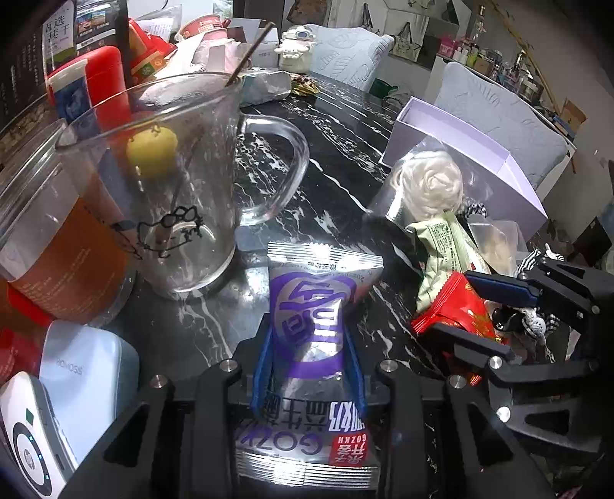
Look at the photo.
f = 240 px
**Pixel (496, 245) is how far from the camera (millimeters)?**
I'd estimate 170 mm.

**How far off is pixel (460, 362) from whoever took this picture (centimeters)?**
I'd estimate 9.4 cm.

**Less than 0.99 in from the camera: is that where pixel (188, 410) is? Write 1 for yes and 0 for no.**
0

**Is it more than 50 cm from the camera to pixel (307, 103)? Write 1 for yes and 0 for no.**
0

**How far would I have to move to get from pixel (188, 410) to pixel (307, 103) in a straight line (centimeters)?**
About 44.5 cm.

